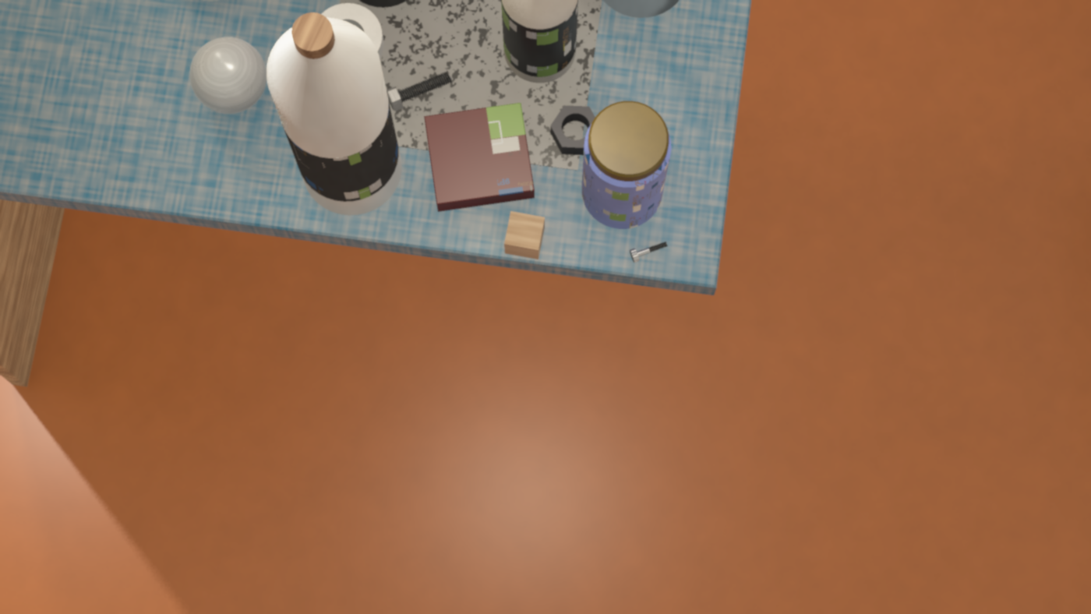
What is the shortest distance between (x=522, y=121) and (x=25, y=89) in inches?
17.53

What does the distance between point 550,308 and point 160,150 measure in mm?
973

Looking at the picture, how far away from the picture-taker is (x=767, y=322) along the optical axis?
263.4 cm

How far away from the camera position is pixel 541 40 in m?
1.660

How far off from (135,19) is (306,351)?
91.0cm

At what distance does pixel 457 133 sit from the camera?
5.641 ft

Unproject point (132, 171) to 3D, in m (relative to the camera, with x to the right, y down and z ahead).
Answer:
(-0.364, -0.120, 1.735)

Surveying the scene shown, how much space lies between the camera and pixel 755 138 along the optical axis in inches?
106.24

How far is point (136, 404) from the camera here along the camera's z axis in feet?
8.544

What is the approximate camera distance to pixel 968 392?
2610mm

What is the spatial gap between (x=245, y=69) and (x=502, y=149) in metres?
0.231

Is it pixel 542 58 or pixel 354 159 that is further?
pixel 542 58

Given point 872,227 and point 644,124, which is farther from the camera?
point 872,227

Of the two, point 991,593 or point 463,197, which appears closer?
point 463,197

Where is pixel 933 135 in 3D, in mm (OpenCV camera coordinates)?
(531, -234, 2700)

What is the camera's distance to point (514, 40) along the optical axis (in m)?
1.679

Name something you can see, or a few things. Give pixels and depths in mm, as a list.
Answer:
- nut (565, 118): 1729 mm
- jar (625, 164): 1587 mm

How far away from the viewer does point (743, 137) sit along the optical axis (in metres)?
2.699
